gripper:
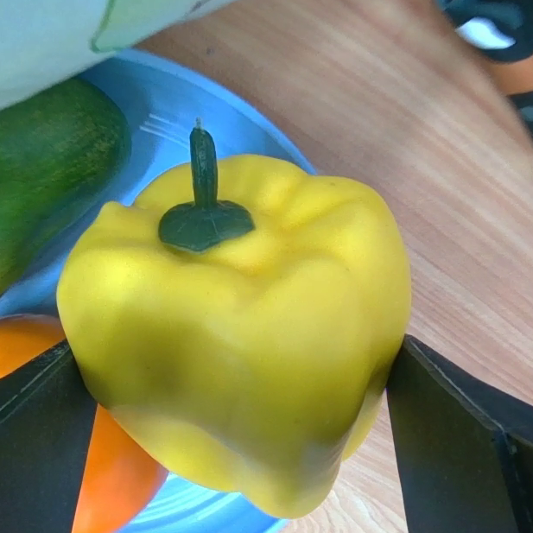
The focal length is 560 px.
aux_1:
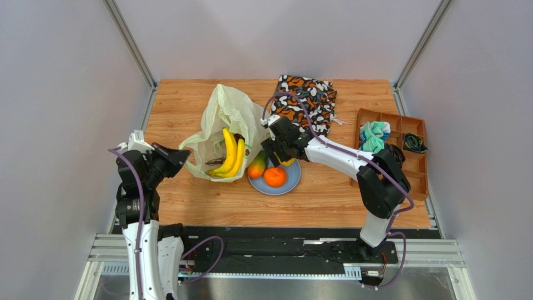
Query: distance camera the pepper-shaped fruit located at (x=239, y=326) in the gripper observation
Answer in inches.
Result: The camera is 4.0 inches from the pepper-shaped fruit located at (x=239, y=326) in the gripper observation.
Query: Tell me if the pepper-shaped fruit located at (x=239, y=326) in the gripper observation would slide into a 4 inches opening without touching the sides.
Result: Yes.
